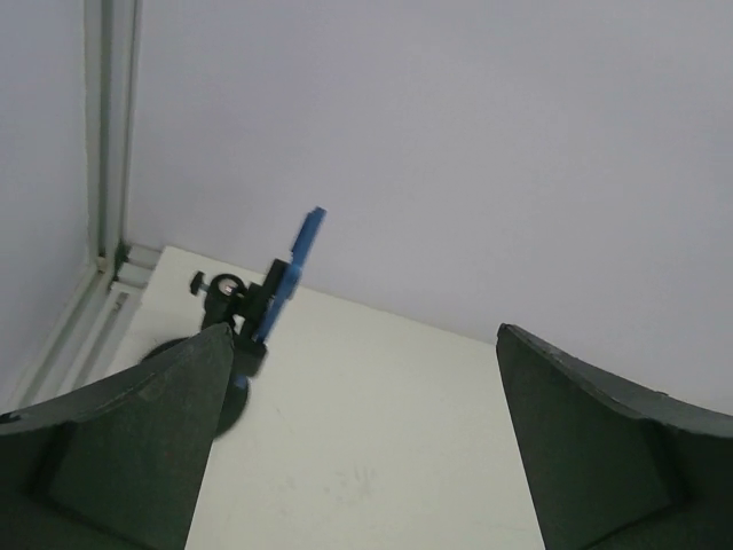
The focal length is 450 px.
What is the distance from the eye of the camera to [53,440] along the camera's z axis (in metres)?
0.066

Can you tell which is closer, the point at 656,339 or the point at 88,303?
the point at 88,303

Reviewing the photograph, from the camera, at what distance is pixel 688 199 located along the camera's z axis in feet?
1.604

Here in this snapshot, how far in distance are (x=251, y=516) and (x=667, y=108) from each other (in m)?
0.540

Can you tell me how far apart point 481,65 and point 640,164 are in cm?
20.4

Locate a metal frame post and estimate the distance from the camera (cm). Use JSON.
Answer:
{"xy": [109, 138], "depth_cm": 44.0}

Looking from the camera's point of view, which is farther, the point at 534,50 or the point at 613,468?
the point at 534,50

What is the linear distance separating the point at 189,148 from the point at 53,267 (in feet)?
0.583

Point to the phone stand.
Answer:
[231,296]

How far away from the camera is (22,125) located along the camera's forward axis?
0.308m

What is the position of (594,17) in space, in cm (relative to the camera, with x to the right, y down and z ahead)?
(18.5, -21.7, 36.4)

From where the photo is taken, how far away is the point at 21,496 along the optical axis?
61 millimetres

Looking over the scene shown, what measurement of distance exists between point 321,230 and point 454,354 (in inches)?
10.35

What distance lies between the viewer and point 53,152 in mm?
363

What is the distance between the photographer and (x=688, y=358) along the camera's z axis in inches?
27.75

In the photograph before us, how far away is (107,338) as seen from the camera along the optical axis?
0.480 metres

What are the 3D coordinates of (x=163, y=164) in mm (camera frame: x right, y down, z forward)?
(-223, -127, 481)

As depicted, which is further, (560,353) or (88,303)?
(88,303)

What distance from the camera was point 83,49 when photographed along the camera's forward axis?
358mm
